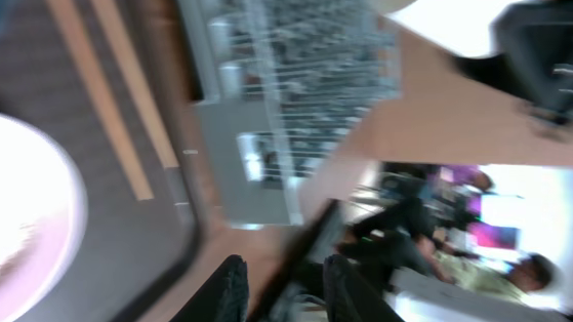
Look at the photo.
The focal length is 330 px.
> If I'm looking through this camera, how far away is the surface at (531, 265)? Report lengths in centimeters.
That's 230.3 centimeters.
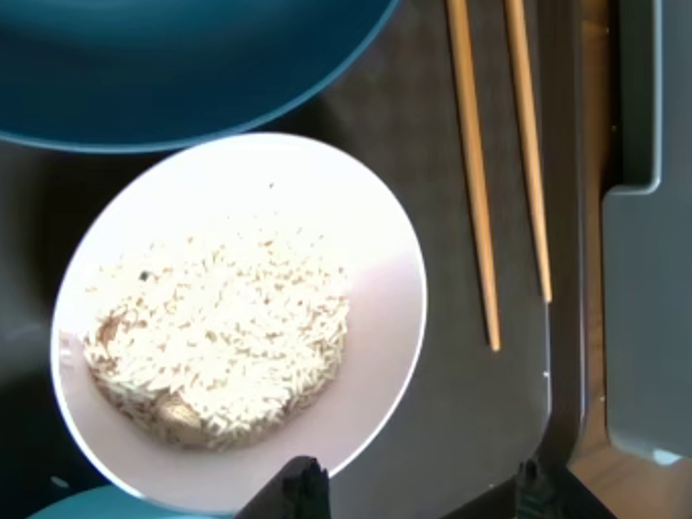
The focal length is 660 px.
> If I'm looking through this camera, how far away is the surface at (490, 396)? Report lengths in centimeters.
That's 32.7 centimeters.
